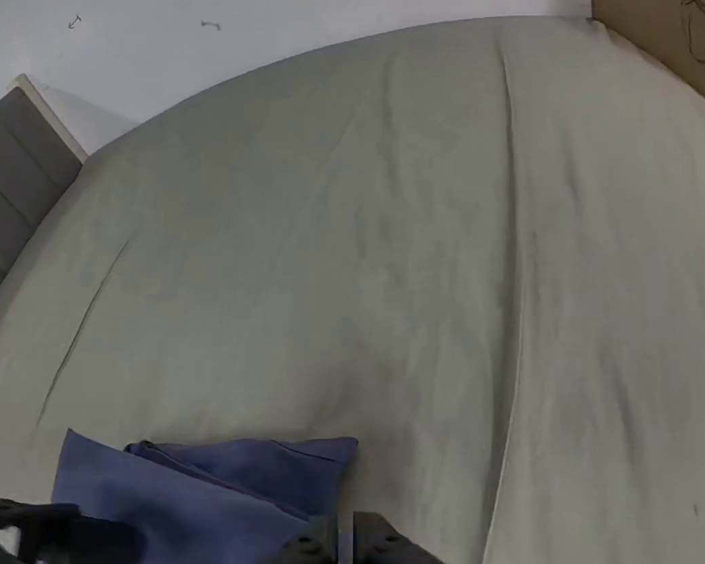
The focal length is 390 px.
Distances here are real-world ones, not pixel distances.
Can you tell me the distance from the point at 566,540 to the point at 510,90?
20.67 inches

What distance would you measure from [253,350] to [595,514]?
0.880ft

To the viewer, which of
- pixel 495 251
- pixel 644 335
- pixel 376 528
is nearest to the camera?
pixel 376 528

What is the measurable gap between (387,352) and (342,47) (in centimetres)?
81.5

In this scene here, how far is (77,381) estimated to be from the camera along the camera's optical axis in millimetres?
350

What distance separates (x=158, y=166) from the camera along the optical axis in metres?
0.657

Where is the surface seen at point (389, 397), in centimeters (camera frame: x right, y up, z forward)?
(2.4, -7.5, 24.1)

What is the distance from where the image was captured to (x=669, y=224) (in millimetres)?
268

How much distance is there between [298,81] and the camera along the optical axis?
0.715 meters

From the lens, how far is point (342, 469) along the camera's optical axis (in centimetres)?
21.1

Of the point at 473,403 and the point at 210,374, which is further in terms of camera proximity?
the point at 210,374

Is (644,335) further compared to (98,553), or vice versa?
(644,335)

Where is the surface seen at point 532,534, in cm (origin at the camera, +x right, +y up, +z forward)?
(10.1, -13.1, 16.3)

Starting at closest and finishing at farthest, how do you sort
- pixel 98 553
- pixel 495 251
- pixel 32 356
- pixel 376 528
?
pixel 376 528 → pixel 98 553 → pixel 495 251 → pixel 32 356

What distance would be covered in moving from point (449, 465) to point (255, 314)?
0.666 feet

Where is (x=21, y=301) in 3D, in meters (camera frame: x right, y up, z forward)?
(-0.623, -0.002, 0.557)

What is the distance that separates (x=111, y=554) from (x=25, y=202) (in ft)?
3.510

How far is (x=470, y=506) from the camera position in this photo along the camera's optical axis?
7.21 inches

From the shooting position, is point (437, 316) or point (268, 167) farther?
point (268, 167)

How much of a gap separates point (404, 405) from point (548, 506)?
0.358ft

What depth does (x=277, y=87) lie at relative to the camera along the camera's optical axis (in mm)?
725

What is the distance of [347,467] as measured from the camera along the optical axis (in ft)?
0.705

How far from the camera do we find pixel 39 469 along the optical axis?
0.288 m
